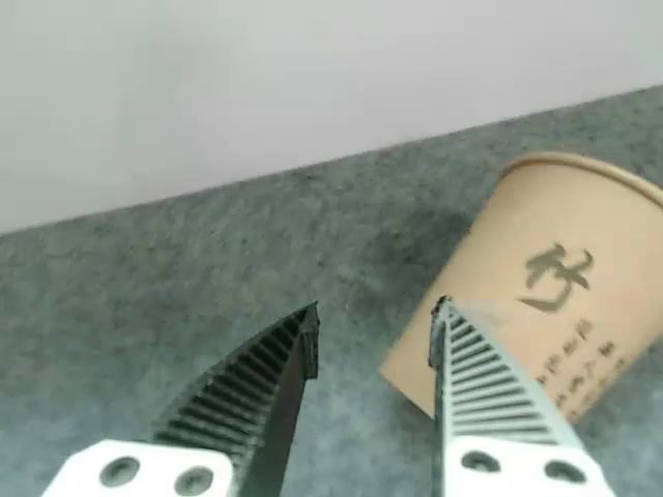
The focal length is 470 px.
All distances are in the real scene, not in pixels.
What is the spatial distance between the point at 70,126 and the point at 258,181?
0.311ft

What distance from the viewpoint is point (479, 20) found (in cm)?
20.6

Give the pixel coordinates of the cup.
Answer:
(549, 280)

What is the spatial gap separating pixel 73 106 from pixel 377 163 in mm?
151

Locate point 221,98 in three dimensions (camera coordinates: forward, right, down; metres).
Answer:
(0.224, -0.053, -0.072)

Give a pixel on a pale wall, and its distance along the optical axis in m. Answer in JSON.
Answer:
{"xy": [311, 72], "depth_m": 0.218}

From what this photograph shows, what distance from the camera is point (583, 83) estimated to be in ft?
0.78

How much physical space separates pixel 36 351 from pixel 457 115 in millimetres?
243

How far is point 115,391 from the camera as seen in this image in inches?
8.25

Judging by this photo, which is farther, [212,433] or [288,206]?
[288,206]

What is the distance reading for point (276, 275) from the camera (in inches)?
8.90

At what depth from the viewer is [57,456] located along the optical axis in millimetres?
198

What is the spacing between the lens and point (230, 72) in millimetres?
213

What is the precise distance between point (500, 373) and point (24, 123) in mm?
237

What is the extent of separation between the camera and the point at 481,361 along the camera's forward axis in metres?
0.10

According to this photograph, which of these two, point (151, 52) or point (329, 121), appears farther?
point (329, 121)

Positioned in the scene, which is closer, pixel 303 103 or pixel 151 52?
pixel 151 52

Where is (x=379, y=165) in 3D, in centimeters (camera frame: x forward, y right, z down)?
(25.2, 2.6, -4.5)

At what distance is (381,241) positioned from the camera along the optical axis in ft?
0.74
